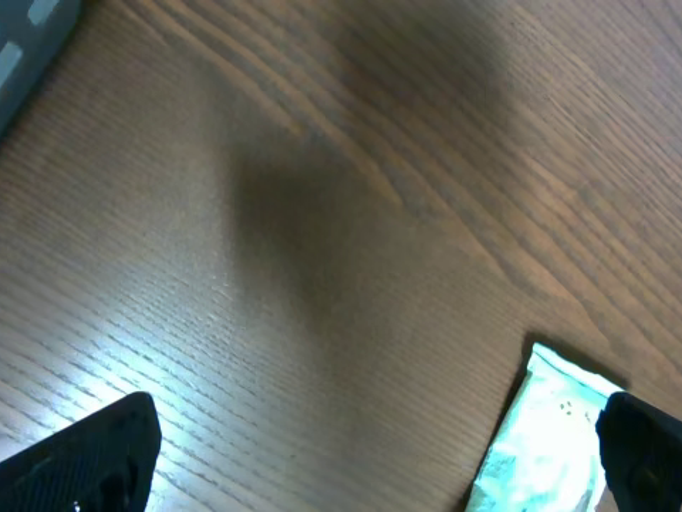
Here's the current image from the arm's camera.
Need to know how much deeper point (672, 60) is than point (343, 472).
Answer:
~44 mm
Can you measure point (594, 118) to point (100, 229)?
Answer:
~279 mm
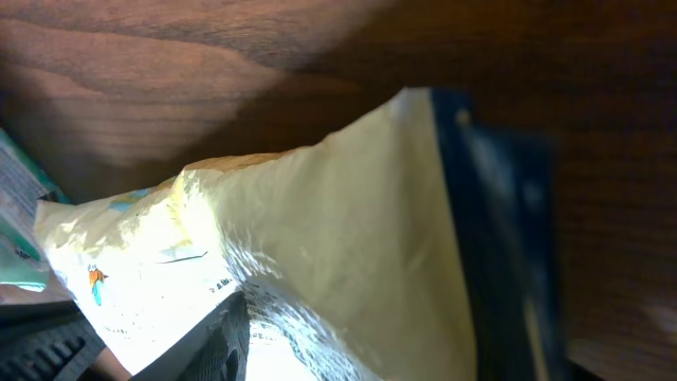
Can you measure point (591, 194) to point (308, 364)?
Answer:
~81 mm
